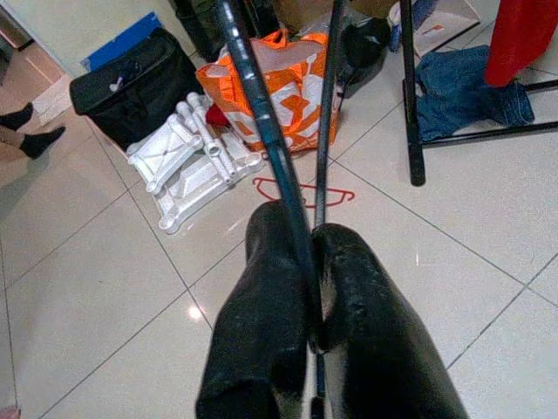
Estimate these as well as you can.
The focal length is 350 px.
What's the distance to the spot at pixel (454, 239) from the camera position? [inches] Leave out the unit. 31.6
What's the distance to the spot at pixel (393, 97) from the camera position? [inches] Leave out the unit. 43.1
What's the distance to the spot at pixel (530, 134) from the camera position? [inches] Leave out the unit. 34.5
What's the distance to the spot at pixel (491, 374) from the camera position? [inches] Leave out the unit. 25.6
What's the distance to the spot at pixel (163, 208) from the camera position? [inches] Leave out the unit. 47.3
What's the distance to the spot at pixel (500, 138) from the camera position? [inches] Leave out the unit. 35.4
